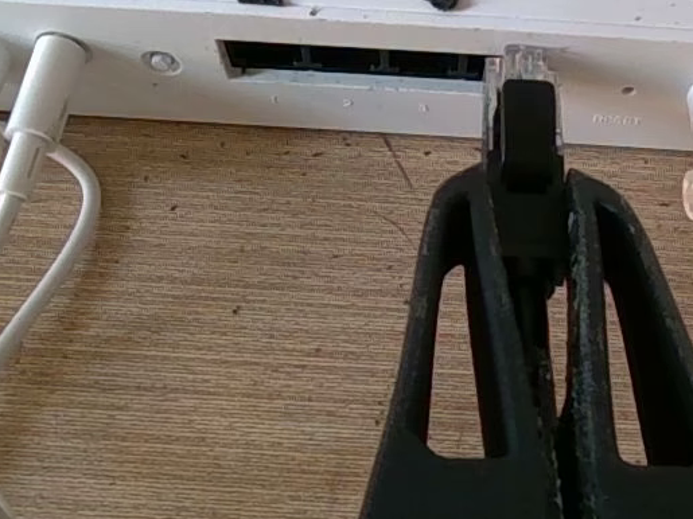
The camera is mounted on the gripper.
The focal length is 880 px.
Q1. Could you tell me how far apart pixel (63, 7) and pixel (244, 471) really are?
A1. 8 cm or so.

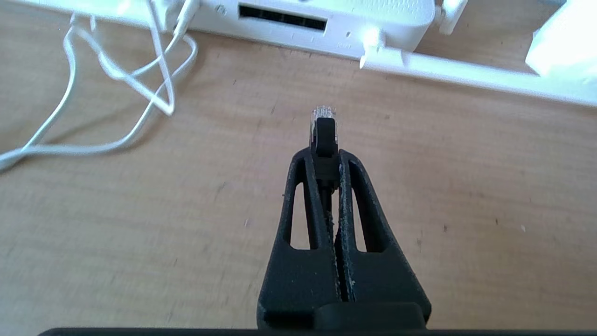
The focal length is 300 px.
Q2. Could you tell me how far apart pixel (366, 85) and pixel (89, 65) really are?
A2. 17 cm or so.

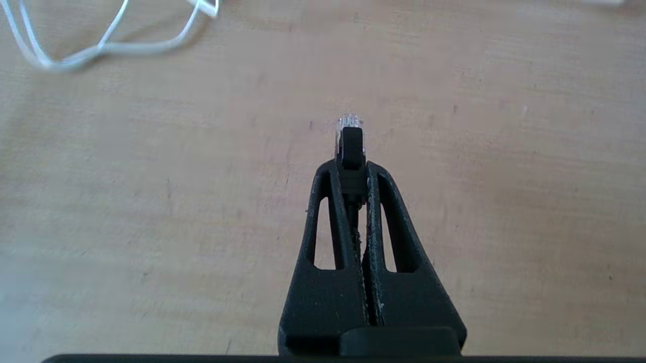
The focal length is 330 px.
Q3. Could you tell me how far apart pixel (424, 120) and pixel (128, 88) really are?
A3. 18 cm or so.

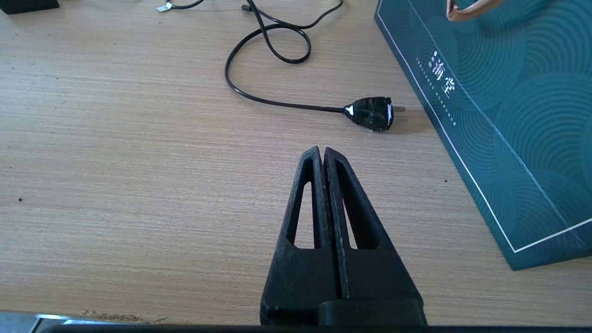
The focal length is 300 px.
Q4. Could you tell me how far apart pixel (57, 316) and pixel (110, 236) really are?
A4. 6 cm or so.

